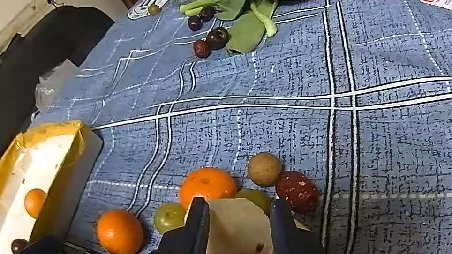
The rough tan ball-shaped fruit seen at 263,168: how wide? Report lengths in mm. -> Looks like 21mm.
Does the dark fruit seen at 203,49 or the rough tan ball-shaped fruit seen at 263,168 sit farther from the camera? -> The dark fruit is farther.
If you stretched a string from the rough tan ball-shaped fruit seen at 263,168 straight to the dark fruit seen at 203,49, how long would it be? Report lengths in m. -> Roughly 0.190m.
